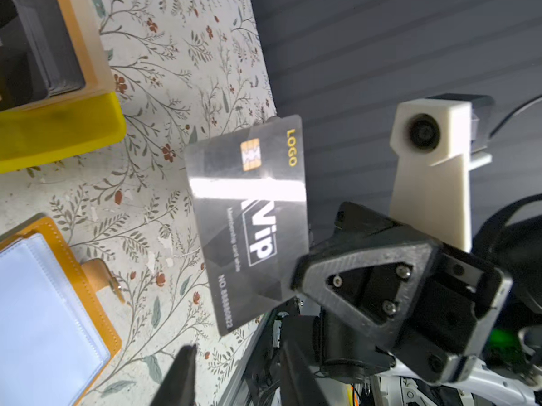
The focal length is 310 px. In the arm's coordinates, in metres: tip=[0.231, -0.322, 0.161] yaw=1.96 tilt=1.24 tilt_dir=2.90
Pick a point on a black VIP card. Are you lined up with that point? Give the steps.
Black VIP card: at (247, 181)
Where the gripper would land if it went straight down: (1, 350)
Offset right in the image ≈ 0.011 m
Offset up in the image ≈ 0.062 m
Image right, in the arm's axes = (cos(yaw), sin(yaw)) = (cos(1.96), sin(1.96)) = (-0.379, 0.925)
Image up, in the arm's axes = (-sin(yaw), cos(yaw)) = (-0.925, -0.379)
Move = offset right × image right + offset up × image up = 0.011 × (-0.379, 0.925) + 0.062 × (-0.925, -0.379) = (-0.062, -0.013) m
Target = tip + move = (0.231, -0.322) + (-0.062, -0.013) = (0.169, -0.335) m
Distance to move = √((-0.062)² + (-0.013)²) = 0.063 m
Lined up (within 0.02 m)? 0.063 ≥ 0.02, so no
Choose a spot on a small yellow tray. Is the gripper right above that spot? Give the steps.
Small yellow tray: at (38, 134)
Where the gripper would land if it went straight down: (1, 350)
Offset right in the image ≈ -0.009 m, ignoring height (the point only appears right of the landing spot because of the viewpoint)
Offset up in the image ≈ 0.118 m
Image right, in the arm's axes = (cos(yaw), sin(yaw)) = (cos(1.96), sin(1.96)) = (-0.379, 0.925)
Image up, in the arm's axes = (-sin(yaw), cos(yaw)) = (-0.925, -0.379)
Move = offset right × image right + offset up × image up = -0.009 × (-0.379, 0.925) + 0.118 × (-0.925, -0.379) = (-0.106, -0.053) m
Target = tip + move = (0.231, -0.322) + (-0.106, -0.053) = (0.125, -0.375) m
Distance to move = √((-0.106)² + (-0.053)²) = 0.119 m
Lined up (within 0.02 m)? 0.119 ≥ 0.02, so no
